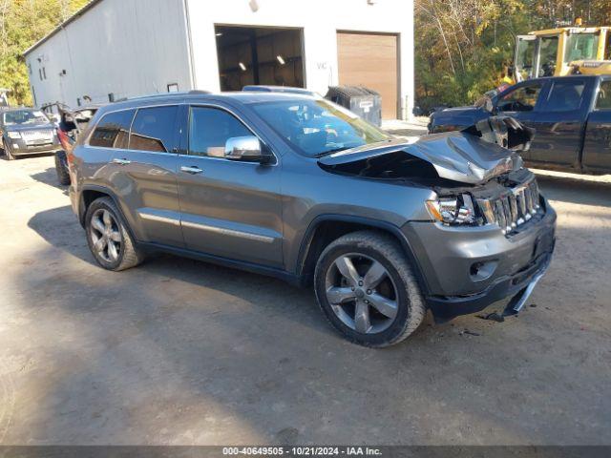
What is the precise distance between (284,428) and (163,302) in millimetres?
2183

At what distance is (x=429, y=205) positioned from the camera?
323 centimetres

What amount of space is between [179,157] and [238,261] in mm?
1077

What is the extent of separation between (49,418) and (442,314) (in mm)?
2465

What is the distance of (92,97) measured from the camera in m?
26.8

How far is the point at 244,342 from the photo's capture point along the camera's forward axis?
12.6 ft

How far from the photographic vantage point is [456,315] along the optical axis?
3320 millimetres

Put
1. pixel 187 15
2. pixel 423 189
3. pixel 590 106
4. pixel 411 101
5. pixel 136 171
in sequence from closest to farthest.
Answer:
pixel 423 189
pixel 136 171
pixel 590 106
pixel 187 15
pixel 411 101

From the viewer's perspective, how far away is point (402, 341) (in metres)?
3.64

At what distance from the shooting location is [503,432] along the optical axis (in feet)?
8.92

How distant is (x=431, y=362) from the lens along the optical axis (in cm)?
344

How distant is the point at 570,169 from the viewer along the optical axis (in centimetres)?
789

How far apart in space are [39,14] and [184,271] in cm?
5407

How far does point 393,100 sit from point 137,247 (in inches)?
686

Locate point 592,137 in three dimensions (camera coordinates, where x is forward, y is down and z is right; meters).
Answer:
(7.50, -1.32, 4.14)

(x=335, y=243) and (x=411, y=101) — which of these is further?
(x=411, y=101)

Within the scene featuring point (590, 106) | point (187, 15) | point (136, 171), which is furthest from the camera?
point (187, 15)

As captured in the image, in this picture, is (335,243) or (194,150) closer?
(335,243)

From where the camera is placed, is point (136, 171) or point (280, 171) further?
point (136, 171)

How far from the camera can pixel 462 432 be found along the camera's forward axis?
8.98ft

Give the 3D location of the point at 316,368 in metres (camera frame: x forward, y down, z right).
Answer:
(3.41, 0.92, 0.07)

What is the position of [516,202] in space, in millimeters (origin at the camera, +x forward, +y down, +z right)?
(3619, -183, 1467)

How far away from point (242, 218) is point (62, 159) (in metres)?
8.00
